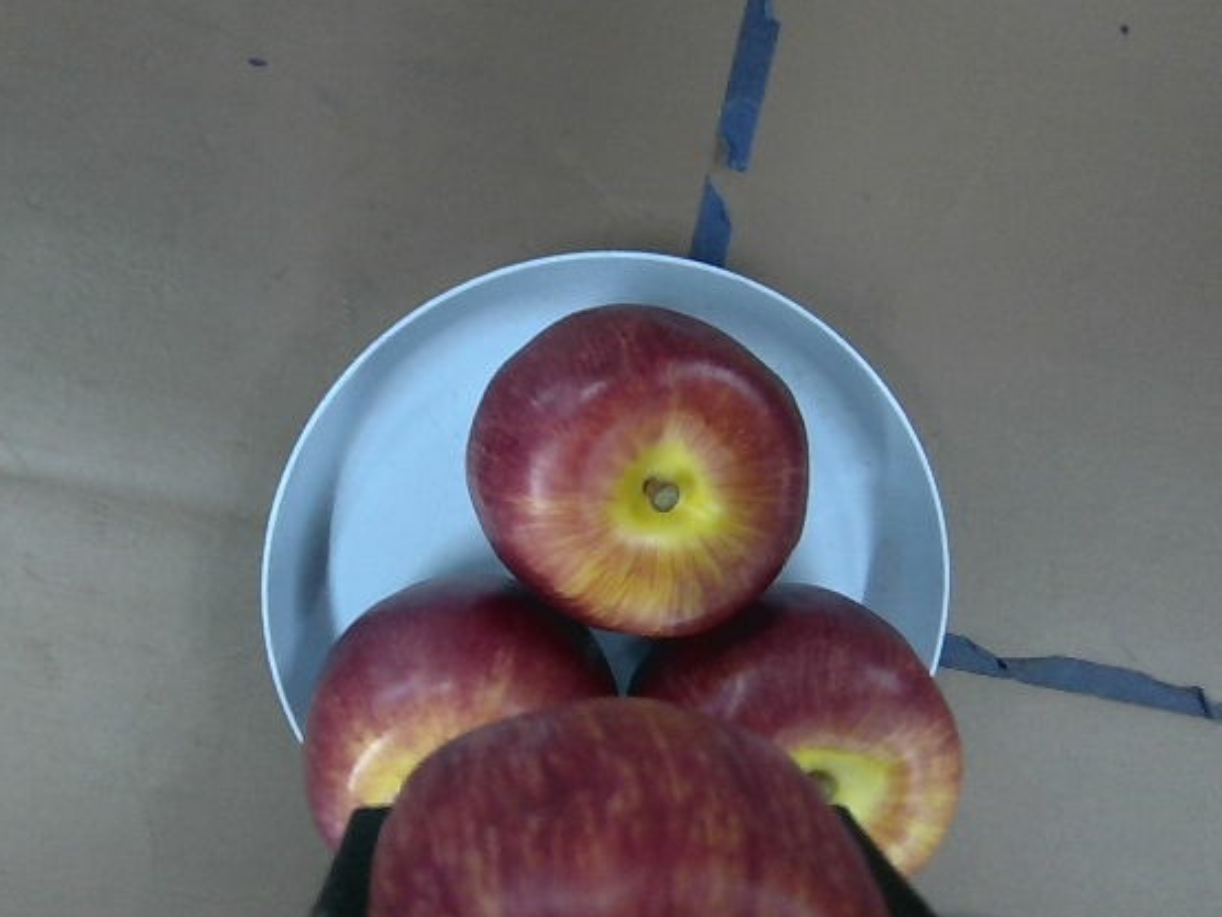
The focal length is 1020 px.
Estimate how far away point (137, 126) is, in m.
0.27
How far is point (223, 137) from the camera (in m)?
0.27
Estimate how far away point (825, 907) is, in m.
0.11
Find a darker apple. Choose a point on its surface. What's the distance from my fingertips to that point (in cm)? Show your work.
Where the fingertips would meet: at (601, 861), depth ~ 16.0 cm
Darker apple: at (598, 854), depth ~ 11.0 cm
Forward = object depth - fingertip depth = 11.0 - 16.0 = -5.0 cm
Right of the fingertips ~ -0.4 cm
Down from the fingertips ~ -1.9 cm
Distance = sqrt(forward**2 + right**2 + down**2) = sqrt((-5.0)**2 + (-0.4)**2 + (-1.9)**2) = 5.4 cm
